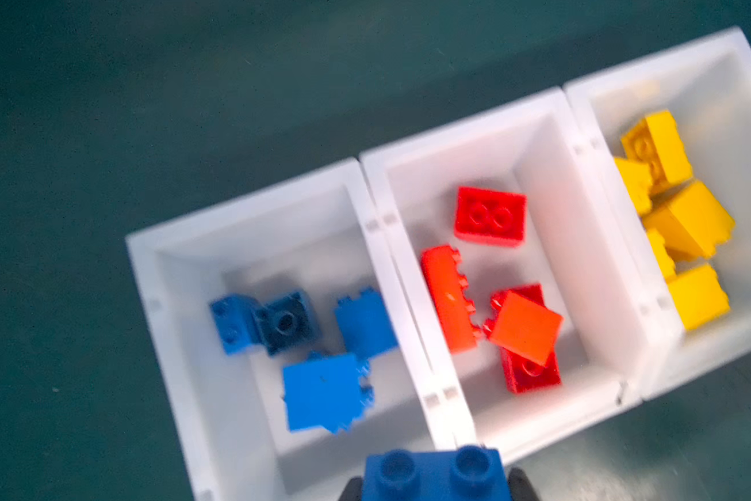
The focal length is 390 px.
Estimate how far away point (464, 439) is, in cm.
18.8
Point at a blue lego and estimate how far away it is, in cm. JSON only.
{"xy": [437, 499], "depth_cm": 7.5}
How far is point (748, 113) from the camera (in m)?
0.232
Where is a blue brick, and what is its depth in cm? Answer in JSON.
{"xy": [326, 398], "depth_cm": 19.9}
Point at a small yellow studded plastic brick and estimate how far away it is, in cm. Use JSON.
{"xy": [636, 175], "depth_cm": 26.0}
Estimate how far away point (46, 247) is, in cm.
26.3
